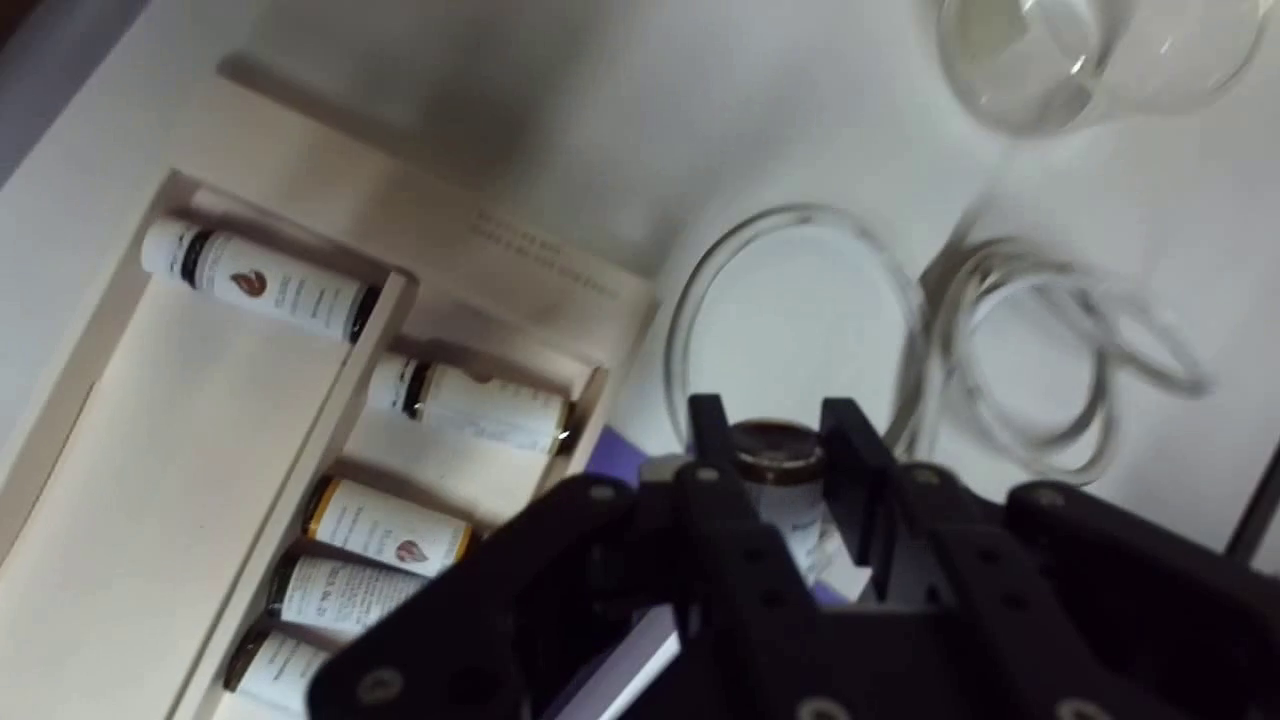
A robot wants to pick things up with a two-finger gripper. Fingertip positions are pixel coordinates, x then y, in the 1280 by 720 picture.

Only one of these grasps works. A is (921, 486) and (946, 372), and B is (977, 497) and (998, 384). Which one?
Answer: B

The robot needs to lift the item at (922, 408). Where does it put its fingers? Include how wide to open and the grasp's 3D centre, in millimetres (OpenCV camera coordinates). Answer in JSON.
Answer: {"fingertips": [[872, 371], [989, 364]], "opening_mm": 61, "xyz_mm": [134, 2, 341]}

